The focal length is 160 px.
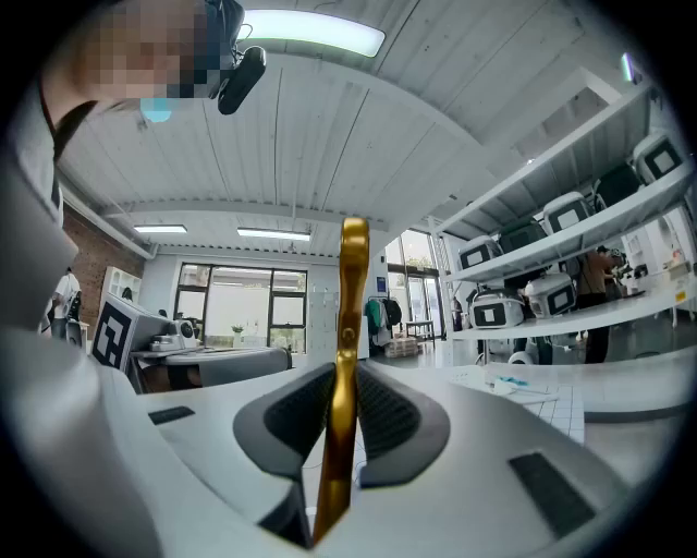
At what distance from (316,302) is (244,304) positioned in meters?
1.689

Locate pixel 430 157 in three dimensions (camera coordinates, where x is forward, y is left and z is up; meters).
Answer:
(1.488, -0.911, 1.348)

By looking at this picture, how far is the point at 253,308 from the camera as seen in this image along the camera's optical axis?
3.393 metres

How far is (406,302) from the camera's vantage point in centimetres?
453.2

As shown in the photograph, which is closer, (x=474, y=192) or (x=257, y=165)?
(x=257, y=165)

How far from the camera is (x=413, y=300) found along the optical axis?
4.607 metres

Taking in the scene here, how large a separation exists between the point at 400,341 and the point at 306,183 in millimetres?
3115

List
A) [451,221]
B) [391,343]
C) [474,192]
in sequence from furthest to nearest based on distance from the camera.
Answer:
[474,192] > [391,343] > [451,221]

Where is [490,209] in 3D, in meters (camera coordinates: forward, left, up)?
(0.934, -1.034, 0.500)

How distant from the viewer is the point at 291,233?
7.369 ft

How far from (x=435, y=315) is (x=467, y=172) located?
13.611ft

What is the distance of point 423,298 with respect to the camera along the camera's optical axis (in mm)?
4738

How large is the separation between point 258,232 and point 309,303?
1.747m

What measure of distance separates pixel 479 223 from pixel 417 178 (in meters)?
1.076

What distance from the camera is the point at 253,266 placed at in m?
3.578

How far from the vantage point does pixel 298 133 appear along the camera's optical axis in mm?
1208

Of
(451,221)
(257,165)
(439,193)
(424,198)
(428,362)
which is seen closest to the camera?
(451,221)

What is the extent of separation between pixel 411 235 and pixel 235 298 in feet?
18.020

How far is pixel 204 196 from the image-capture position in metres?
1.696

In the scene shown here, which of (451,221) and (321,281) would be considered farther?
(321,281)

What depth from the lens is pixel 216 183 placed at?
1556 mm

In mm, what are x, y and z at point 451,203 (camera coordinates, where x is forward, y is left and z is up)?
(4154, -3008, 2204)

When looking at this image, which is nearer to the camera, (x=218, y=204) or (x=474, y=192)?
(x=218, y=204)
